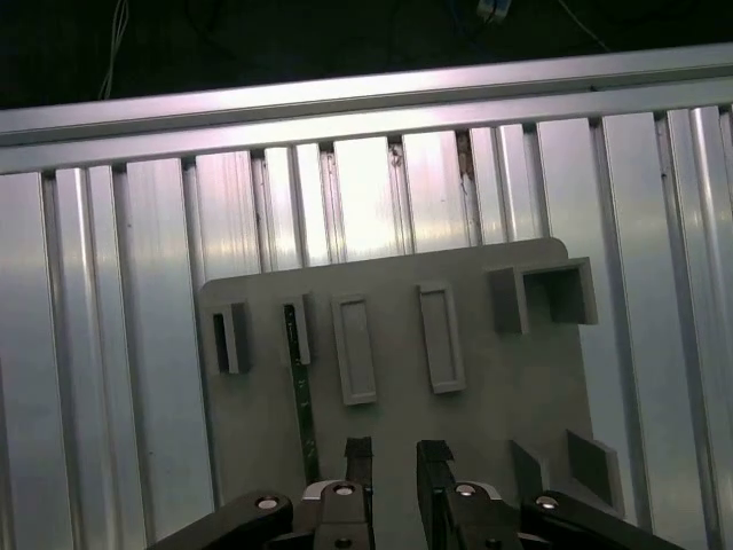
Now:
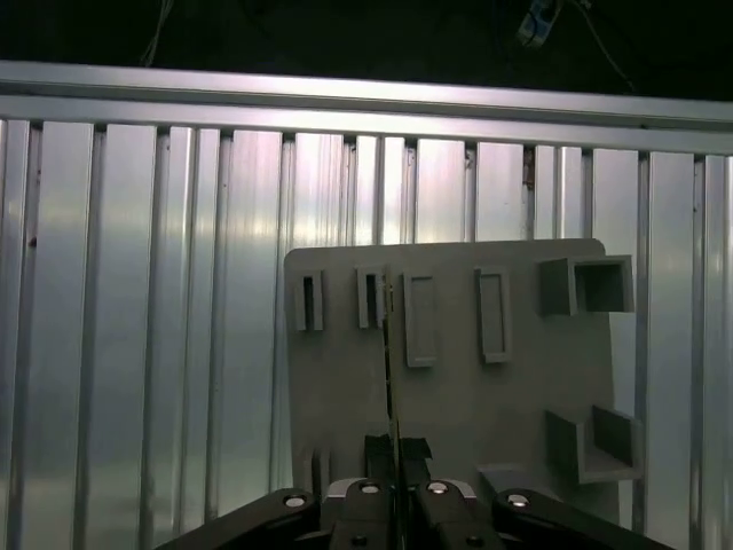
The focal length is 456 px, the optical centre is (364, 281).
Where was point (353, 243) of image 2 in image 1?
[275, 267]
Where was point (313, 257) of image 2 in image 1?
[227, 289]
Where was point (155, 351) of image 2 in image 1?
[72, 419]
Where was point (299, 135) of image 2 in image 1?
[199, 158]
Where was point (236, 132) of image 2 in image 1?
[129, 165]
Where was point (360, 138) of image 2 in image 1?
[268, 150]
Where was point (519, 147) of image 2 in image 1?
[450, 133]
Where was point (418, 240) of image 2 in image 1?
[349, 254]
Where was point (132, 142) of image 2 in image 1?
[15, 193]
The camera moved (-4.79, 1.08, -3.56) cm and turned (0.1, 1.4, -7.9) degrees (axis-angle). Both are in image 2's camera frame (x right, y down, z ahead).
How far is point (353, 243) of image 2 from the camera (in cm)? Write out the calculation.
In image 1: (275, 267)
Lens distortion: small
Without the rotation = (275, 267) rotated by (-0.1, -1.4, 7.9) degrees = (266, 255)
Parallax in x = 266 - 353 = -87 px
Pixels from centre = 266 - 364 = -98 px
Depth = (focal length * move right - pixels from centre * move ahead) / parallax = (456 * (-4.79) - (-98) * (-3.56)) / (-87) = (-2184.24 - 348.88) / (-87) = -2533.12 / (-87) = 29.1 cm
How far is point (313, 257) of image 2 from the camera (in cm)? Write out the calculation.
In image 1: (227, 289)
Lens distortion: small
Without the rotation = (227, 289) rotated by (-0.1, -1.4, 7.9) degrees = (215, 270)
Parallax in x = 215 - 313 = -98 px
Pixels from centre = 215 - 364 = -149 px
Depth = (focal length * move right - pixels from centre * move ahead) / parallax = (456 * (-4.79) - (-149) * (-3.56)) / (-98) = (-2184.24 - 530.44) / (-98) = -2714.68 / (-98) = 27.7 cm
